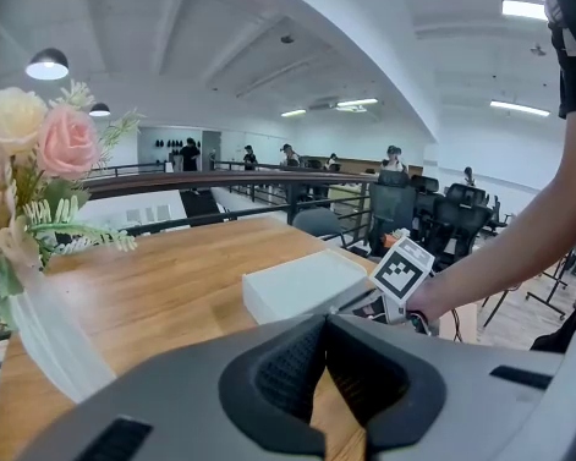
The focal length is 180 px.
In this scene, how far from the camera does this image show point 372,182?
1731 mm

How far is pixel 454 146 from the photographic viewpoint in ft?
11.518

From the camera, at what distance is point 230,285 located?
493mm

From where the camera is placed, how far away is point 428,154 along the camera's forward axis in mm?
4133

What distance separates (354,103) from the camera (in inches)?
171.77

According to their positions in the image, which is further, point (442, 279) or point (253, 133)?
point (253, 133)

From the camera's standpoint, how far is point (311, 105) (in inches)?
219.59

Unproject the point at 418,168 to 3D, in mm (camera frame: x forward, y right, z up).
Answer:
(4409, 3782, 1872)

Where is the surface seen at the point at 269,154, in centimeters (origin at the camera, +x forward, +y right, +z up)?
(595.4, -66.1, 250.3)

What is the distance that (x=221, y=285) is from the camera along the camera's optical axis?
19.28 inches

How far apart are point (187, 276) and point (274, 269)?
0.272 meters

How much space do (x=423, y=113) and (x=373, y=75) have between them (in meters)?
1.919

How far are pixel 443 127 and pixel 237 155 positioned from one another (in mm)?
6573

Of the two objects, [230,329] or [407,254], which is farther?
[230,329]

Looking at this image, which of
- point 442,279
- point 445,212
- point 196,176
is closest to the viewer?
point 442,279

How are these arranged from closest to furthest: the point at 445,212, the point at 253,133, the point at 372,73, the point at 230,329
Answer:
the point at 230,329 → the point at 445,212 → the point at 372,73 → the point at 253,133

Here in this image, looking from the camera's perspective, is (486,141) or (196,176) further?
(486,141)

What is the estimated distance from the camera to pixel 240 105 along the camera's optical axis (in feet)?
19.305

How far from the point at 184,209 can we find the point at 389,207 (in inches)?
147.21

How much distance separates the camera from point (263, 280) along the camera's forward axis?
1.264ft

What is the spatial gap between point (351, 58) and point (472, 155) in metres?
4.638

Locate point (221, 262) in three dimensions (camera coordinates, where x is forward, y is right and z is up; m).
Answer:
(0.594, -0.213, -0.101)

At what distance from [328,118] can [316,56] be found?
2.347 meters
